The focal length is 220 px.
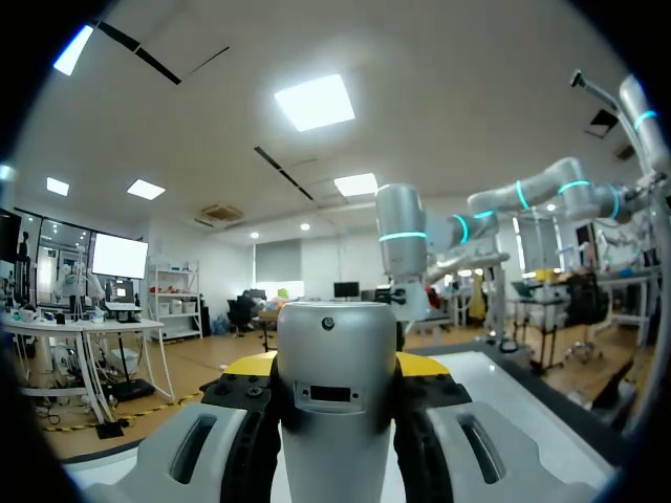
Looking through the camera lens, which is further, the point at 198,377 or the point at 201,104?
the point at 198,377

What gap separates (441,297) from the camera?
4193 mm

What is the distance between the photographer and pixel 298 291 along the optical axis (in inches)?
209.80

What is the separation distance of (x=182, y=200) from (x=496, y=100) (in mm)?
4702

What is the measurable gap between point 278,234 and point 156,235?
2.95m

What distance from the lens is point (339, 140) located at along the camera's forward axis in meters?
2.30

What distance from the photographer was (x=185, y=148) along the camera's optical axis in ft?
6.21

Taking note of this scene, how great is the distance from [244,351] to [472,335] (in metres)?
3.78

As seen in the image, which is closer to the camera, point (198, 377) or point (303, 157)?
point (198, 377)

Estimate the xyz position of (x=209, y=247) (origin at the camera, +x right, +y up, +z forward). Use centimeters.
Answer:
(-324.0, 28.4, 479.5)

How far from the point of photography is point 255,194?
341.5 centimetres

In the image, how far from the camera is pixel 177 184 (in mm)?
2587

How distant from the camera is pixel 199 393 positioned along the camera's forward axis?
1559mm

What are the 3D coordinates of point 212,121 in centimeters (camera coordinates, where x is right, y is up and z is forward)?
(-129.2, 139.4, 163.8)

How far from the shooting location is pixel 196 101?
1314 millimetres

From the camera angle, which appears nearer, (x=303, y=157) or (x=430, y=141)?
(x=430, y=141)

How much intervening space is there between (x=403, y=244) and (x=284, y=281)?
5280 mm
